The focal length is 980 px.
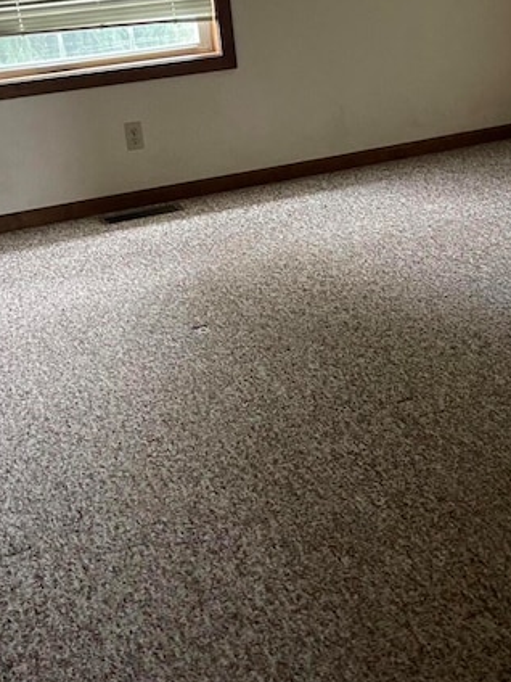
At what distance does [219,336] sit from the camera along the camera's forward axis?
2.85 metres

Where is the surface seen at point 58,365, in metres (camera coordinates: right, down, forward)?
(-0.54, 0.07, 2.79)

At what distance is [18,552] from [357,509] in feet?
2.17

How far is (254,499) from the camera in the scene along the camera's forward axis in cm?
204

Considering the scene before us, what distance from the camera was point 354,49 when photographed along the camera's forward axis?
170 inches

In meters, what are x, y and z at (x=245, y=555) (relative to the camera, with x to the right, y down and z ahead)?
(-0.02, 0.40, 1.86)

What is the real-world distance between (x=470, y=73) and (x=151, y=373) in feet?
8.68

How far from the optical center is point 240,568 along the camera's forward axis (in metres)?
1.83

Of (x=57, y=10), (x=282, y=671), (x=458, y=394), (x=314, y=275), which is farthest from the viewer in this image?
(x=57, y=10)

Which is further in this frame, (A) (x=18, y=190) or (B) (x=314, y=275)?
(A) (x=18, y=190)

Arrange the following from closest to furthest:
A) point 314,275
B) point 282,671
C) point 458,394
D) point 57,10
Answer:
point 282,671
point 458,394
point 314,275
point 57,10

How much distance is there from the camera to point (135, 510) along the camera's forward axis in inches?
81.3

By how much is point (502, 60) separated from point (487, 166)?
2.20 ft

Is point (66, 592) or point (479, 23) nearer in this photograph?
point (66, 592)

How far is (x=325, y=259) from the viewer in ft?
11.0

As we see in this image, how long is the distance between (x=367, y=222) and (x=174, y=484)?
1838mm

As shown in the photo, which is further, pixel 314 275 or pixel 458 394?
pixel 314 275

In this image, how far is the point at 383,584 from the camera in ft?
5.67

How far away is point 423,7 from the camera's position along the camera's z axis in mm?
4362

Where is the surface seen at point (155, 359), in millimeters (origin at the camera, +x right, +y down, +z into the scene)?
(-272, 48, 2752)

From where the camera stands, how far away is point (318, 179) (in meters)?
4.37

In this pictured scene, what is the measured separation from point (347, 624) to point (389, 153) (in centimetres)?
321

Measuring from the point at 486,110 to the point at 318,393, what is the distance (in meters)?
2.70
